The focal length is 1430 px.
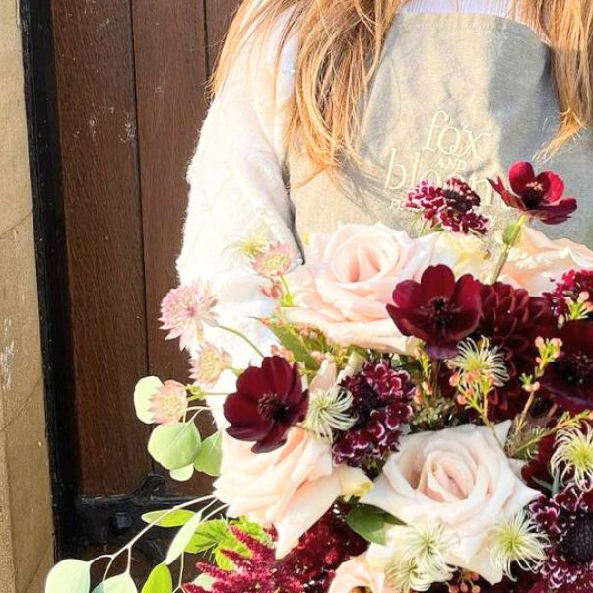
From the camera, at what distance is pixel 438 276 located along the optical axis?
1.13 m

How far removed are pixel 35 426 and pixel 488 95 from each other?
1212mm

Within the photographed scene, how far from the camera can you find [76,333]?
277 centimetres

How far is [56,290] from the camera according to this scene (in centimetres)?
272

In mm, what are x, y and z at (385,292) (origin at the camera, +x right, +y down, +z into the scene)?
(72, -4, 1161)

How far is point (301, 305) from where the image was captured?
122cm

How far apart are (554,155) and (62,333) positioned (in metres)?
1.29

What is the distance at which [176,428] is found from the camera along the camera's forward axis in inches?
50.8

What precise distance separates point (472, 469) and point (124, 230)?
170 cm

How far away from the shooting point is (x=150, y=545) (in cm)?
281

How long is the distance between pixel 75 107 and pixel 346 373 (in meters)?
1.65

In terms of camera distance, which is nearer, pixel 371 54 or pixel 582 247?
pixel 582 247

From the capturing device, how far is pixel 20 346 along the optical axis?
2.50 m

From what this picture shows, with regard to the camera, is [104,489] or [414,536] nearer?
[414,536]

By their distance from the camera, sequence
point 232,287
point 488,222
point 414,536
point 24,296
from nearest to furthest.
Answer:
point 414,536 < point 488,222 < point 232,287 < point 24,296

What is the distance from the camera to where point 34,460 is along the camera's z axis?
2.59 m

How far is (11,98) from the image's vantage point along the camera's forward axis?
2456 millimetres

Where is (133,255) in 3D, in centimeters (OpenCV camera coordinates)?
(-31, -8, 275)

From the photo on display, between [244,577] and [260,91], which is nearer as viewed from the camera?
[244,577]

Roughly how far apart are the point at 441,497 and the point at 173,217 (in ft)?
5.55

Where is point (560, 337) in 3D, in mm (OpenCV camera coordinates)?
(212, 33, 1135)

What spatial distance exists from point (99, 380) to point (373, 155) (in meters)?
1.19

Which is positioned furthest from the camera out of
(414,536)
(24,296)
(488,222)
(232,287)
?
(24,296)
